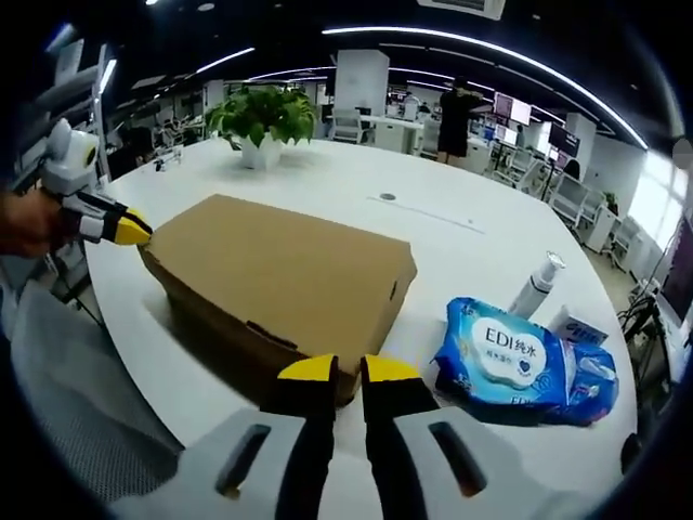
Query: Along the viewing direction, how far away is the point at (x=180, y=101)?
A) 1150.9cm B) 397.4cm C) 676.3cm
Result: B
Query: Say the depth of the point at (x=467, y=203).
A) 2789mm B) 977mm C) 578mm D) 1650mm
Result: C
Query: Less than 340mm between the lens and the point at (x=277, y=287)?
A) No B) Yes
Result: B
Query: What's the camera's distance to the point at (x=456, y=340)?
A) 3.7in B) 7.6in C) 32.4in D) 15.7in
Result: B
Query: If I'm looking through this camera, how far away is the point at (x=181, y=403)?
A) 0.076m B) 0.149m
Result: B
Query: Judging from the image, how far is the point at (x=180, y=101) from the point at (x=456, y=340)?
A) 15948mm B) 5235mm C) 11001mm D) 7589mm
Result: D
